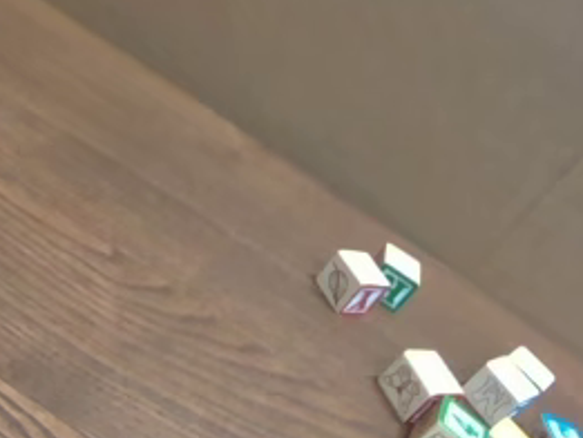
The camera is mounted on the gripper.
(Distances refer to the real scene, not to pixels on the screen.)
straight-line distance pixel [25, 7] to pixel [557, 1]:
422 mm
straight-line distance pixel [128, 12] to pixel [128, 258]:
312 mm
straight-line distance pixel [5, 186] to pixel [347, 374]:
224 mm
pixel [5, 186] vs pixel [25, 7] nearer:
pixel [5, 186]
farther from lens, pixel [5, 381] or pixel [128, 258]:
pixel [128, 258]
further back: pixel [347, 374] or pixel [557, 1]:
pixel [557, 1]
